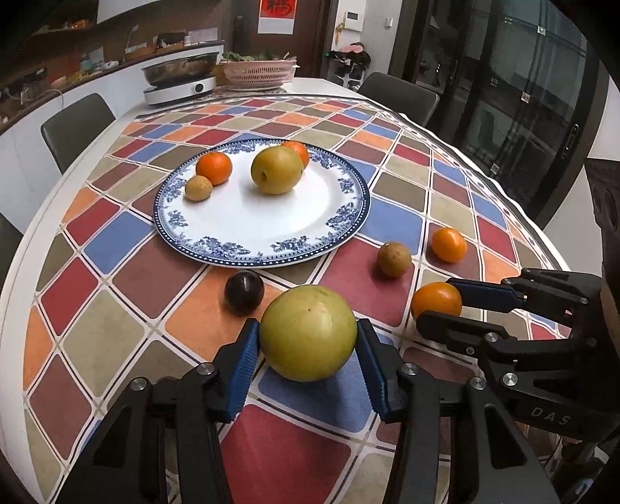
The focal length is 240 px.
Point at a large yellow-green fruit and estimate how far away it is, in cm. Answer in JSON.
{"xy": [309, 328], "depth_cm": 9.6}
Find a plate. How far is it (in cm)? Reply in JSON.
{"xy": [240, 228], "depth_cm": 19.3}
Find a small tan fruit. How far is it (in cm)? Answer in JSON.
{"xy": [198, 188], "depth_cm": 20.1}
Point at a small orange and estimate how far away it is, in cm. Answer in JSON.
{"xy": [214, 165], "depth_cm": 21.4}
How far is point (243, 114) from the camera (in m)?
0.409
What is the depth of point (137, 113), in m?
0.485
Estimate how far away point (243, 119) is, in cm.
38.9
